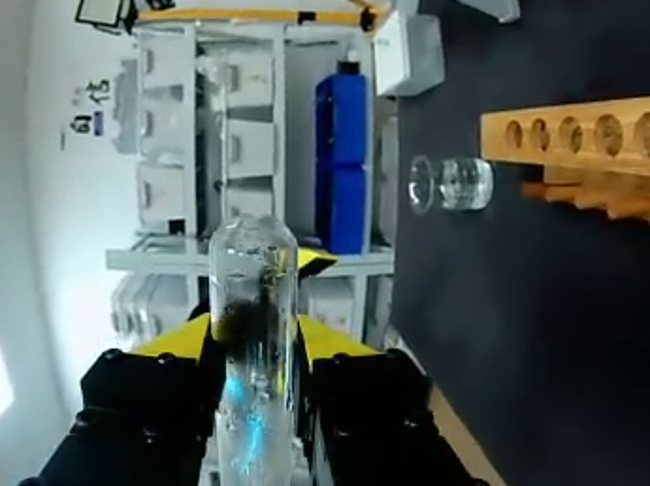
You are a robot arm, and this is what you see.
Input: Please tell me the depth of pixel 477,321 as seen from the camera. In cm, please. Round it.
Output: 46 cm or so.
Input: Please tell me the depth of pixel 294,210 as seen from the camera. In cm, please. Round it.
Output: 242 cm or so.
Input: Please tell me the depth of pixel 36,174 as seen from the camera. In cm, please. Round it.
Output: 211 cm or so.
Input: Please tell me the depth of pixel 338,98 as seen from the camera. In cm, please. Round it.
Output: 169 cm or so.
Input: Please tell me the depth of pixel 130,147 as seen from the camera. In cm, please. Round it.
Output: 216 cm or so.
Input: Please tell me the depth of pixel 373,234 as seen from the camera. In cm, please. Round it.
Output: 226 cm or so.
